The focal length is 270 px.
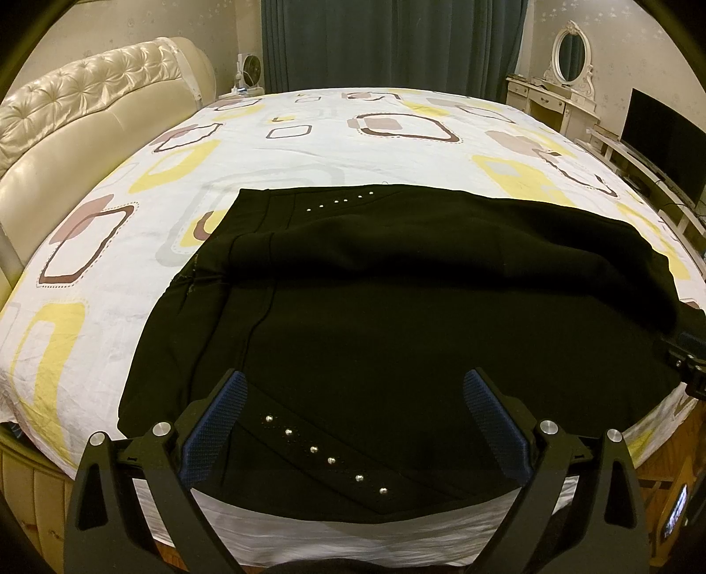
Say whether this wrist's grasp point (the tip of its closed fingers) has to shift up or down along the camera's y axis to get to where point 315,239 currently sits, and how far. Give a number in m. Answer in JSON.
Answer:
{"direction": "up", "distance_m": 0.081}

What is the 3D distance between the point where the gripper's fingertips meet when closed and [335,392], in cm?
4.1

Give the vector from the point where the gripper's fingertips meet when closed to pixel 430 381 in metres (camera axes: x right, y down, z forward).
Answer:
(0.048, 0.021, 0.034)

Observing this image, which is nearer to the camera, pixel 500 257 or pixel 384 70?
pixel 500 257

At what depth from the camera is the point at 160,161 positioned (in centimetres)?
52.5

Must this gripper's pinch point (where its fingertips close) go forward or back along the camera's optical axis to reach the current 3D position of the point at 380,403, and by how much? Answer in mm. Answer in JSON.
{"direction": "forward", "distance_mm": 25}

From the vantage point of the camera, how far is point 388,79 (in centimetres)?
204.4

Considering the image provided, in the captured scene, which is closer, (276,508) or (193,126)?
(276,508)

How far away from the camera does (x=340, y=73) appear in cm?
199.7

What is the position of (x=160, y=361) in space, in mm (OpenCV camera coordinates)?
(-149, 50, 164)

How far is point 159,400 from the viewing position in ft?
0.47

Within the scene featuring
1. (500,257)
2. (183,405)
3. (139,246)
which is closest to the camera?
(183,405)

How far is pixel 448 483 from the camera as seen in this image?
120mm

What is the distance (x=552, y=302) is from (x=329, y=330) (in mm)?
206

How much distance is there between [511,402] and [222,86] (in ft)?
7.06

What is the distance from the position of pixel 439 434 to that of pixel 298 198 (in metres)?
0.28

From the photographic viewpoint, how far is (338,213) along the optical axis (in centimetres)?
28.2

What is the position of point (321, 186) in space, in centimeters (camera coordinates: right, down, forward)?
(-4.8, -15.1, 35.1)

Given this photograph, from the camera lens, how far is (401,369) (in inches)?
6.70

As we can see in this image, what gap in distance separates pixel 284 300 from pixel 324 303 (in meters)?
0.03

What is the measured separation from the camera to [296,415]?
0.15 m

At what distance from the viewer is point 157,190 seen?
15.87 inches

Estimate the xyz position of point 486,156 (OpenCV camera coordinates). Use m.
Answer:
(0.270, -0.288, 0.464)

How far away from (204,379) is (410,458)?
0.14 metres

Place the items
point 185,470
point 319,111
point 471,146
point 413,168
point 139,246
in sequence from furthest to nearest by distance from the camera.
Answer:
point 319,111 > point 471,146 > point 413,168 > point 139,246 > point 185,470

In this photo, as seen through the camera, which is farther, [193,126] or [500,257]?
[193,126]

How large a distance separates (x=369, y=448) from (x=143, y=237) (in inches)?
15.43
